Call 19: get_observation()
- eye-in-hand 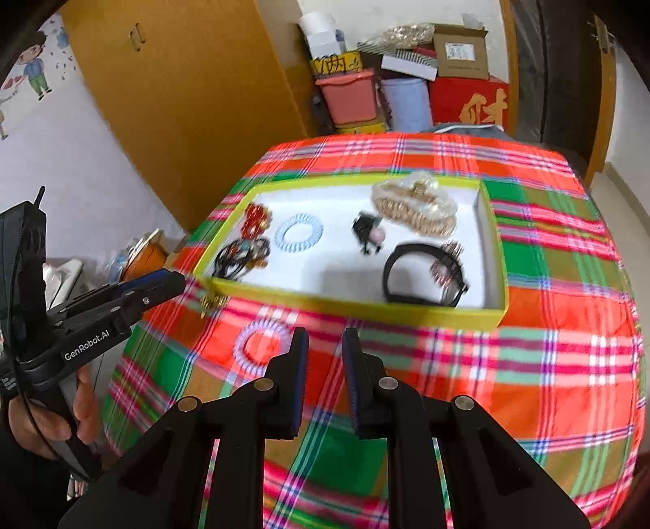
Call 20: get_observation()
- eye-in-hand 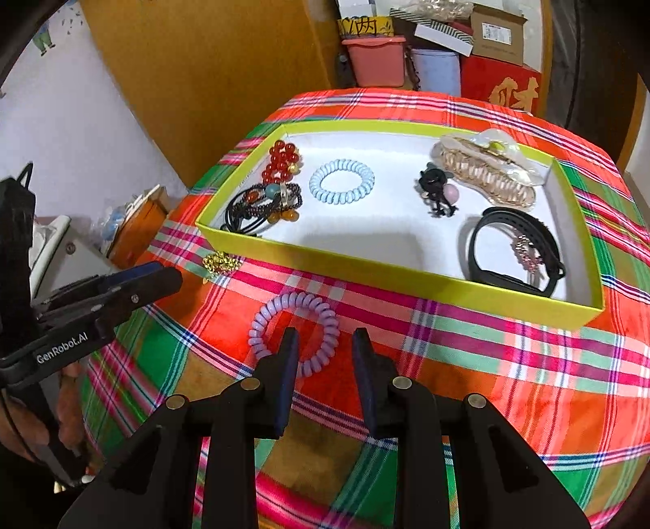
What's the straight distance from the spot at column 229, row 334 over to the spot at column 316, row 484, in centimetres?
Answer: About 10.6 cm
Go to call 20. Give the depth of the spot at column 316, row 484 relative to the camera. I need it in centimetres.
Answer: About 9.5 cm
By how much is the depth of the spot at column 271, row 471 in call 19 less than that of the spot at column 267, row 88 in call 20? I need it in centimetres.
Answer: 45.3 cm
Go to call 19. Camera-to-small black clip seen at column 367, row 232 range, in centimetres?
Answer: About 21.9 cm
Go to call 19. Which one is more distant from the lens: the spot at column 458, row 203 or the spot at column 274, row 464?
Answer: The spot at column 458, row 203
